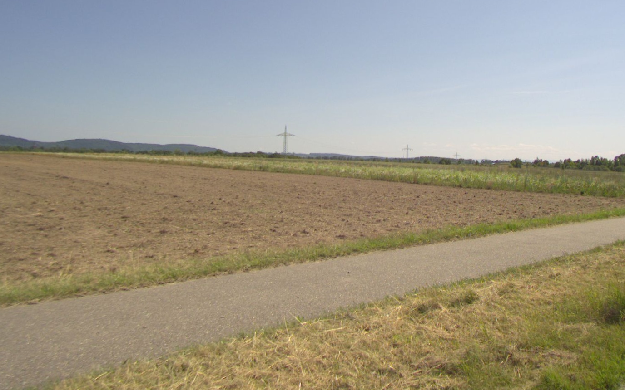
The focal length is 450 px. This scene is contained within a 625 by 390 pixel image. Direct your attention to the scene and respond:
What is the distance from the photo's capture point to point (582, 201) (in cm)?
2586

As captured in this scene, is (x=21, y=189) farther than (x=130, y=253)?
Yes

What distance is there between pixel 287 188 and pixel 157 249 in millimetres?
20653

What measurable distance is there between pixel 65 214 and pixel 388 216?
11.2 metres

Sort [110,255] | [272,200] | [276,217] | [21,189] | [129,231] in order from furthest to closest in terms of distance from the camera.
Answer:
[21,189] > [272,200] > [276,217] > [129,231] > [110,255]

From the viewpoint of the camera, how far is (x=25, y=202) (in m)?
20.2

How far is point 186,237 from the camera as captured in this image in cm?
1178

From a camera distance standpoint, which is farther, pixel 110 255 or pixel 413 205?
pixel 413 205

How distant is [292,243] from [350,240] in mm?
1642

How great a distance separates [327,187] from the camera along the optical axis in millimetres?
33378

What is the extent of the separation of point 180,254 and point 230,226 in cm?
355

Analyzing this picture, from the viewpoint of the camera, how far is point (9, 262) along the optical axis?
908 cm

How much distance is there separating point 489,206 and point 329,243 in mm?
13785

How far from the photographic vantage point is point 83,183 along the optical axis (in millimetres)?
29006

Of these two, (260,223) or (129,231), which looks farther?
(260,223)

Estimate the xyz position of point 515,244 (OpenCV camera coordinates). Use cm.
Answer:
(493, 116, 1059)

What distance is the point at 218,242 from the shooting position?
11328 millimetres

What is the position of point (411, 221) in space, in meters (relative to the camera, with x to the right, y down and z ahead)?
(3.47, 0.89, 15.61)

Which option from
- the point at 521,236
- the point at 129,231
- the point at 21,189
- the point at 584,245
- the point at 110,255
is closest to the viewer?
the point at 110,255

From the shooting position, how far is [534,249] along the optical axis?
32.7ft

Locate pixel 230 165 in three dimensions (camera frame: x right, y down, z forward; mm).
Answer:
(-11244, -3991, 63535)

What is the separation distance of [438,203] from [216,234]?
12749 millimetres

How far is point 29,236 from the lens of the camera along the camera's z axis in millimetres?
11722
